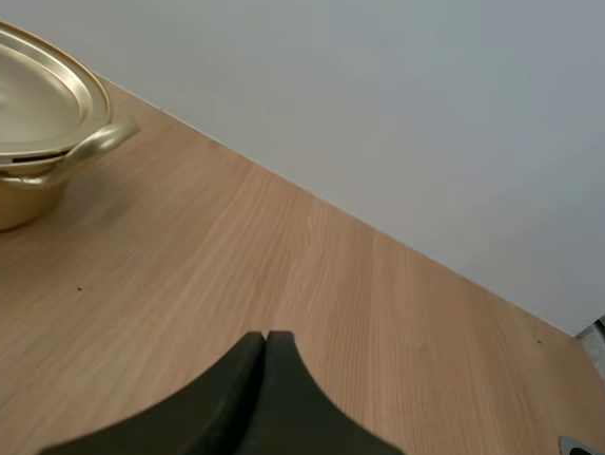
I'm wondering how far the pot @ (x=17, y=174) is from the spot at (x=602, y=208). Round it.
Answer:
about 54cm
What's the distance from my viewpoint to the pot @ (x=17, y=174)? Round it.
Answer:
about 22cm
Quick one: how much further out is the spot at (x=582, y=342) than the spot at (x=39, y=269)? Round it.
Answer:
about 28cm
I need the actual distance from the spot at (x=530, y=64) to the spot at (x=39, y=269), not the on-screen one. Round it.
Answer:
about 44cm
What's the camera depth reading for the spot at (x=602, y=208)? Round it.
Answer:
about 45cm
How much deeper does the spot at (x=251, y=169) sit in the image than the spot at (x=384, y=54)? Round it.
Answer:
about 7cm
